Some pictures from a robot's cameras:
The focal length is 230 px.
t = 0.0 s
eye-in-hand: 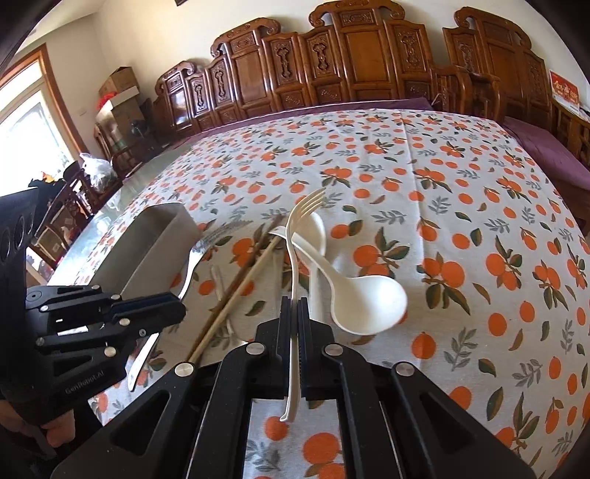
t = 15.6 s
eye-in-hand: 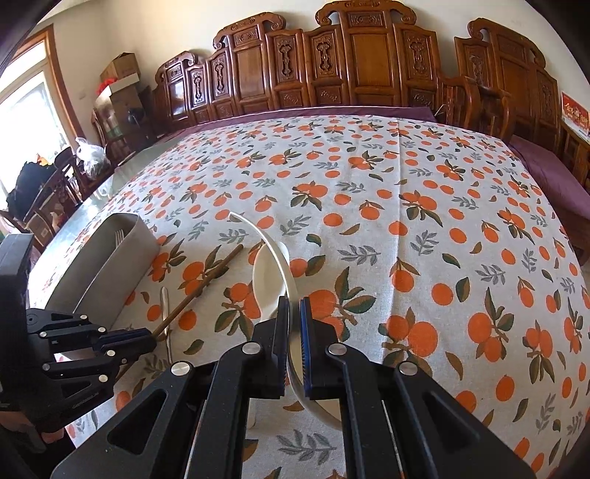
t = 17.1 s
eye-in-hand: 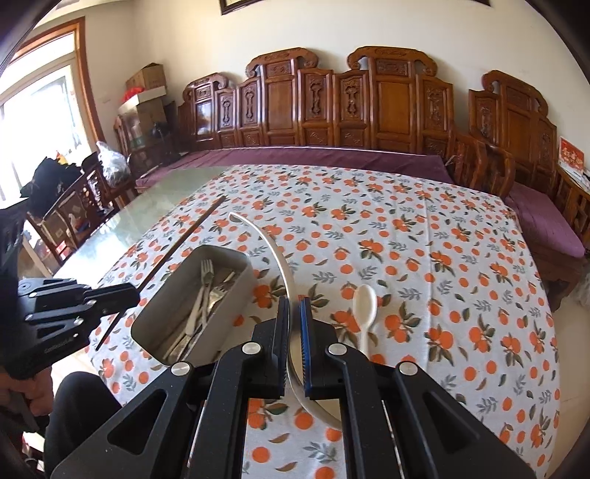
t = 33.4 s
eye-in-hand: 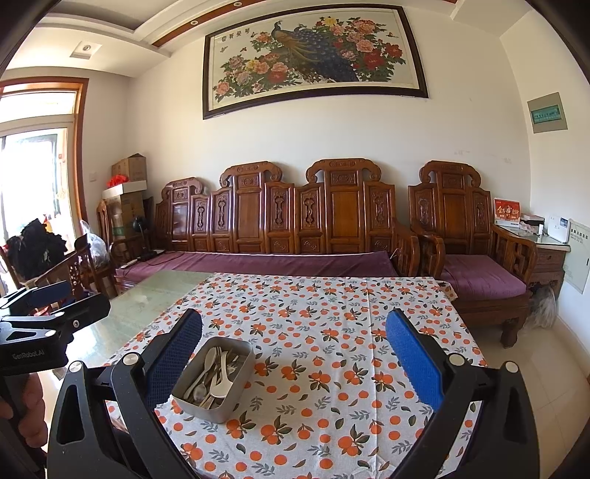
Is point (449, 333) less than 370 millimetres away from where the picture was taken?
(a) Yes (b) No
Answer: (b) No
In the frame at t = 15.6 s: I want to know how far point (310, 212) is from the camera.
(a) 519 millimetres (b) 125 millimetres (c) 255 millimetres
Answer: (c) 255 millimetres
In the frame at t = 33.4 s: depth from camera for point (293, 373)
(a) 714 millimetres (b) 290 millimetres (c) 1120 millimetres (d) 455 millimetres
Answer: (d) 455 millimetres
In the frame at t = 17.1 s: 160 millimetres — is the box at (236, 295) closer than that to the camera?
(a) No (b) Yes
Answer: (a) No
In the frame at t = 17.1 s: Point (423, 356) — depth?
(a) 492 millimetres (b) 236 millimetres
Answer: (b) 236 millimetres
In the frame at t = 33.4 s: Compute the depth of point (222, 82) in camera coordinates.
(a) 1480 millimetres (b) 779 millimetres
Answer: (a) 1480 millimetres
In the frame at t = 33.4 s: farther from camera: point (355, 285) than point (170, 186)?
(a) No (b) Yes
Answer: (a) No
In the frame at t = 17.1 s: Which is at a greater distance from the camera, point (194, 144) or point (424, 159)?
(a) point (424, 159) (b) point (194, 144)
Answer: (b) point (194, 144)
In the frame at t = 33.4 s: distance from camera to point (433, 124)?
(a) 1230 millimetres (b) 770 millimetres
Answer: (a) 1230 millimetres
